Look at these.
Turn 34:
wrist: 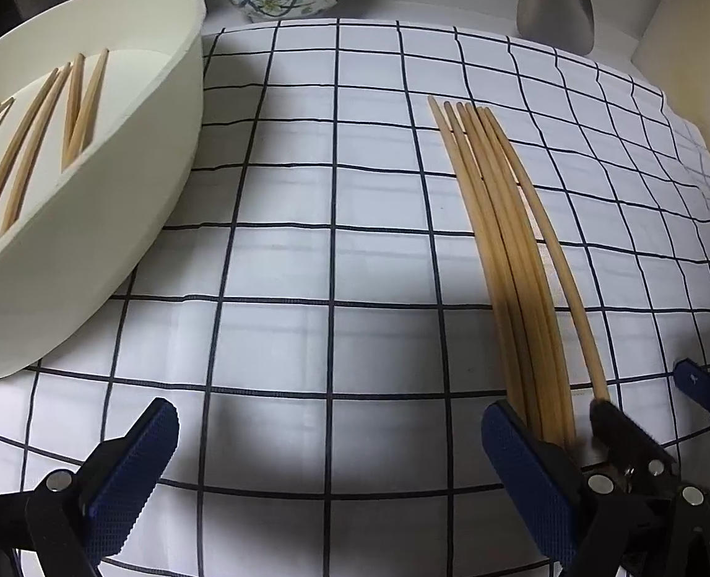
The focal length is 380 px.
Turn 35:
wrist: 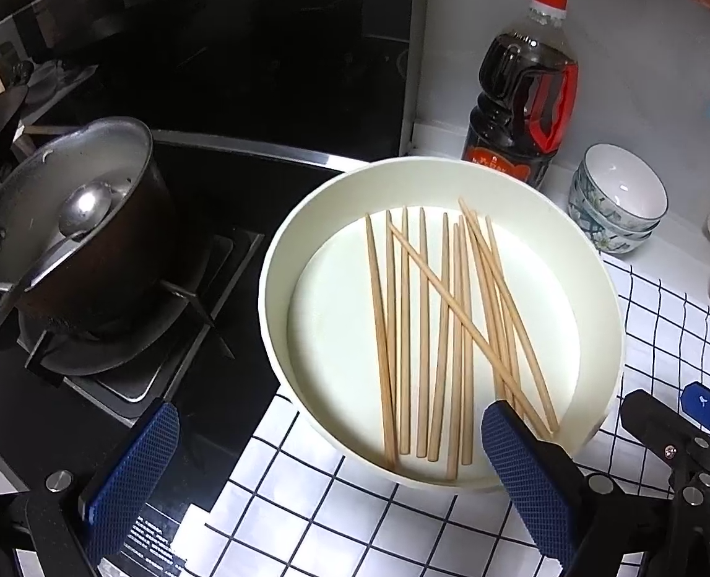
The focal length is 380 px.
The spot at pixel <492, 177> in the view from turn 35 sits 33.9 centimeters from the camera.
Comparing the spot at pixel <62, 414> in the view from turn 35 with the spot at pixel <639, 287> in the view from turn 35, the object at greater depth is the spot at pixel <639, 287> in the view from turn 35.
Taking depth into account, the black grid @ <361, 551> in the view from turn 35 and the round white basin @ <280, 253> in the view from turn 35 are 23.3 centimeters apart.
